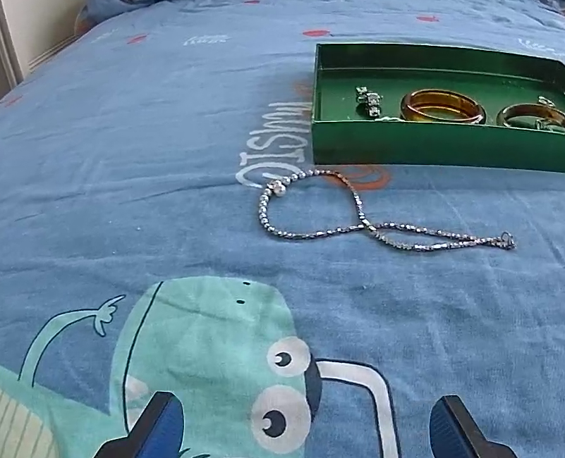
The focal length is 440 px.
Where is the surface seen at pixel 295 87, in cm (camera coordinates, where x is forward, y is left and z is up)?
(44.9, -1.2, 15.2)

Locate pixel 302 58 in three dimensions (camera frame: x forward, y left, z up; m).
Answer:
(0.536, -0.024, 0.224)

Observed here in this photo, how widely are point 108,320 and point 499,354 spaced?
8.36 inches

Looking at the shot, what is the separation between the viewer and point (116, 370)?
0.680 ft

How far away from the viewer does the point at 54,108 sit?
555mm

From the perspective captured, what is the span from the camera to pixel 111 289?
0.250m

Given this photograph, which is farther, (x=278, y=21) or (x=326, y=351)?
(x=278, y=21)

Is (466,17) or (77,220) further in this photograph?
(466,17)

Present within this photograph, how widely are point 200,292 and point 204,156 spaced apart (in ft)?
0.482

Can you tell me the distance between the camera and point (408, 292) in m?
0.223

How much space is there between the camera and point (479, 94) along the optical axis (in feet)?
1.356

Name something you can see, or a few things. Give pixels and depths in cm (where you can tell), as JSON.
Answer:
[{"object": "bed", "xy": [86, 143], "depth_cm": 42.0}, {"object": "shallow green tray", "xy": [474, 157], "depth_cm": 30.1}, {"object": "fine silver chain necklace", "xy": [354, 220]}]

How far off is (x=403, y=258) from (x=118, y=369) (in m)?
0.168

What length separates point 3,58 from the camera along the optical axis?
1.183 meters

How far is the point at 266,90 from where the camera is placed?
17.70 inches

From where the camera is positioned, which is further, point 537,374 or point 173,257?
point 173,257

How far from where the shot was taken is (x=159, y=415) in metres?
0.092

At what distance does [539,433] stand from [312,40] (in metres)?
0.592
